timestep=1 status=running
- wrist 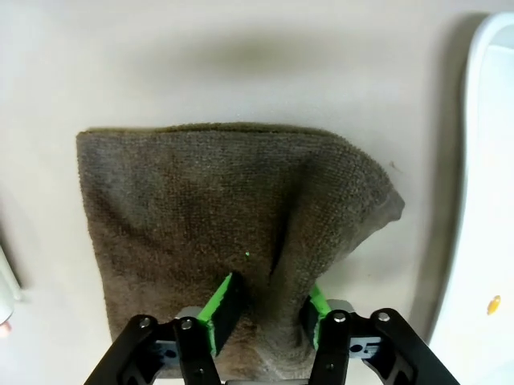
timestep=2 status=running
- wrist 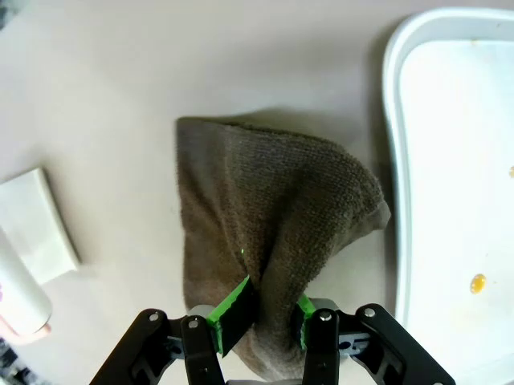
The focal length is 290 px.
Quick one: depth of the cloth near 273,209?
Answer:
Around 12.1 cm
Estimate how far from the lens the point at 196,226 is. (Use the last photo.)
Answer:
Around 19.1 cm
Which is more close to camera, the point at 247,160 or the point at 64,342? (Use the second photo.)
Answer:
The point at 247,160
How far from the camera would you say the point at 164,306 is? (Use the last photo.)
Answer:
Around 25.2 cm
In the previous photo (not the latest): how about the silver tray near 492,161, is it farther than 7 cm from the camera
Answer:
Yes
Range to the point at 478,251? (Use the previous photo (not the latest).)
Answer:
Around 14.9 cm
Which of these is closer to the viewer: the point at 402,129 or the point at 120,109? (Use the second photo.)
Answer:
The point at 402,129
